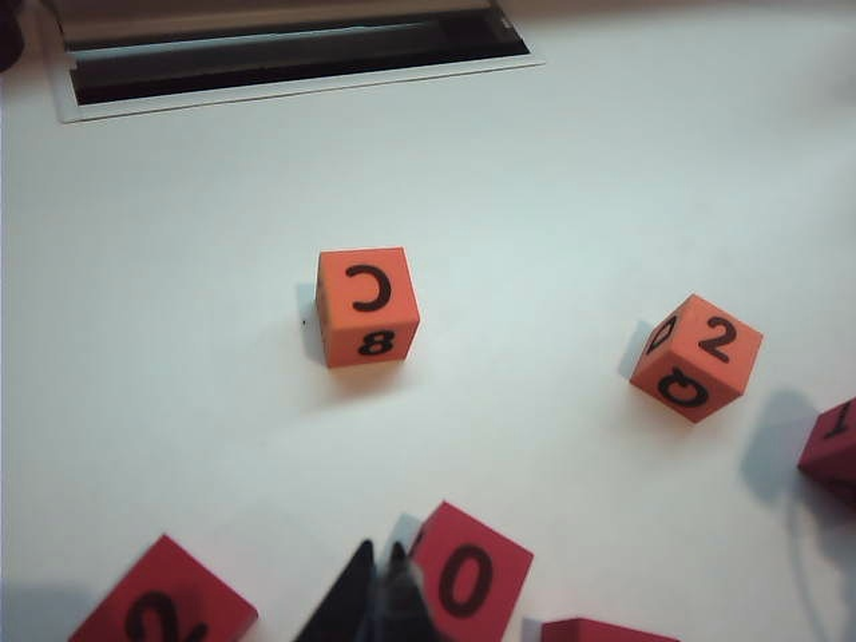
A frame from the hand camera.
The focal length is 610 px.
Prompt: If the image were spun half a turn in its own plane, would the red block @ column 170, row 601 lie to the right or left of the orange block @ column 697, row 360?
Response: right

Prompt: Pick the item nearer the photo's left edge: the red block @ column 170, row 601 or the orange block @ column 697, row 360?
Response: the red block

